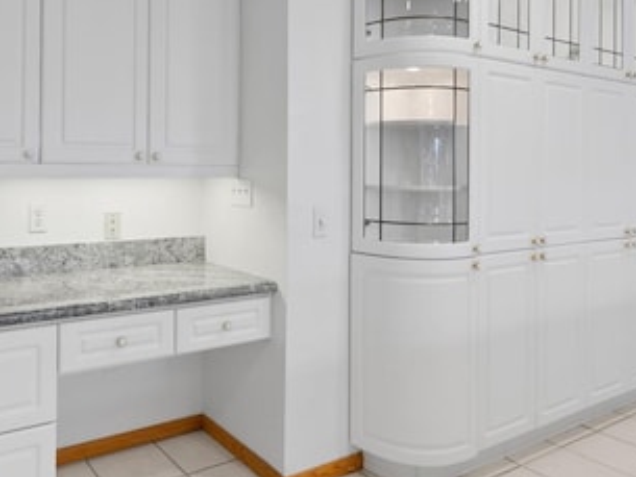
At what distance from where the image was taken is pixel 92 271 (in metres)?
2.43

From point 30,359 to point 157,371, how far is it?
98cm

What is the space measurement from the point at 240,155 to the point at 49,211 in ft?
2.82

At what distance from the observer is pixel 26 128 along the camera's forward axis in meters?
1.91

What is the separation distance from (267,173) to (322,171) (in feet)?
0.73

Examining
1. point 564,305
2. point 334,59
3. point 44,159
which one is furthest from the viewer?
point 564,305

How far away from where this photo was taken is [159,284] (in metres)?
2.28

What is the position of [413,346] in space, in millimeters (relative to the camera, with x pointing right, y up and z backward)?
(356, -416, -2492)

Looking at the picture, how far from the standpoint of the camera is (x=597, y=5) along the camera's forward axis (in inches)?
120

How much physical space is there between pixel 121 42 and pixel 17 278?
1.04 meters

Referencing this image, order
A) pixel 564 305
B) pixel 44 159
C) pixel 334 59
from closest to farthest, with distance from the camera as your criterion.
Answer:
pixel 44 159, pixel 334 59, pixel 564 305

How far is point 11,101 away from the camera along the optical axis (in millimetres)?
1863

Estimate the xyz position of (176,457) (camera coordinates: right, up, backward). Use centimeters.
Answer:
(-65, -97, -267)

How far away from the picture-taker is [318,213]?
2.43 m

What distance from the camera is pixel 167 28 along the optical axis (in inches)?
87.9

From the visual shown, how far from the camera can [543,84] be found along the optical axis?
280 centimetres

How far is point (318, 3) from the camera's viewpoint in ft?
7.66

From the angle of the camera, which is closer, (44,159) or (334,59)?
(44,159)

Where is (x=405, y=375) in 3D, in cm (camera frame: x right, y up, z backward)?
(32, -53, -251)

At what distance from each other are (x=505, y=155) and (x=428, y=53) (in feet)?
1.95

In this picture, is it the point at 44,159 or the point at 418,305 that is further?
the point at 418,305

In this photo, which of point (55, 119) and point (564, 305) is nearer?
point (55, 119)

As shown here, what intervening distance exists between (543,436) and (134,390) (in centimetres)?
195
